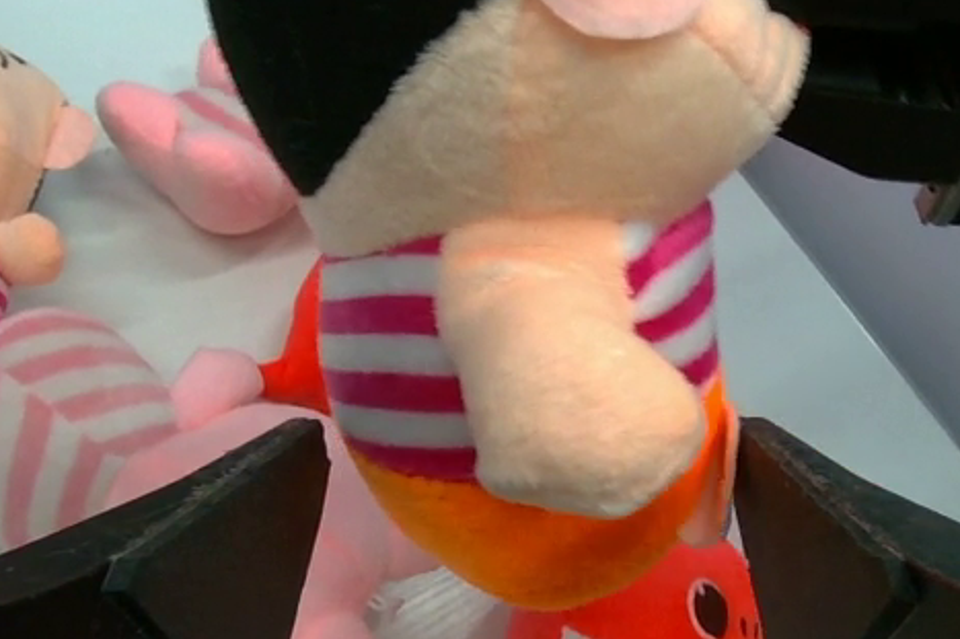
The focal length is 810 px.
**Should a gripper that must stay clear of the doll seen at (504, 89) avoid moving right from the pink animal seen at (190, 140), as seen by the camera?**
yes

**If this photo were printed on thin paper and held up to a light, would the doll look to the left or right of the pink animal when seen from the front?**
right

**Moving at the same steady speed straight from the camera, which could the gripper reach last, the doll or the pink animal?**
the pink animal

